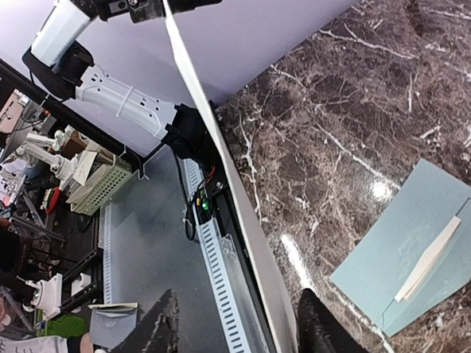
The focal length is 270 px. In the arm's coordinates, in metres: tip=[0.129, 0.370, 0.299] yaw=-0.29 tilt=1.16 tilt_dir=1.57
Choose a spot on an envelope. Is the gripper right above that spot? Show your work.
Envelope: at (431, 198)
Where the gripper would land: (363, 314)
Error right in the picture ≈ 0.125 m
Error up in the picture ≈ 0.127 m
Picture right, in the arm's axes = (cos(yaw), sin(yaw)) = (cos(-0.29), sin(-0.29)) = (0.958, -0.286)
Picture up, in the arm's axes = (-sin(yaw), cos(yaw)) = (0.286, 0.958)
Move = error right × picture right + error up × picture up = 0.125 × (0.958, -0.286) + 0.127 × (0.286, 0.958) = (0.156, 0.086) m
Target = tip + move = (0.129, 0.370) + (0.156, 0.086) = (0.285, 0.456) m
Distance to move = √(0.156² + 0.086²) = 0.178 m
Lined up (within 0.02 m)? 0.178 ≥ 0.02, so no
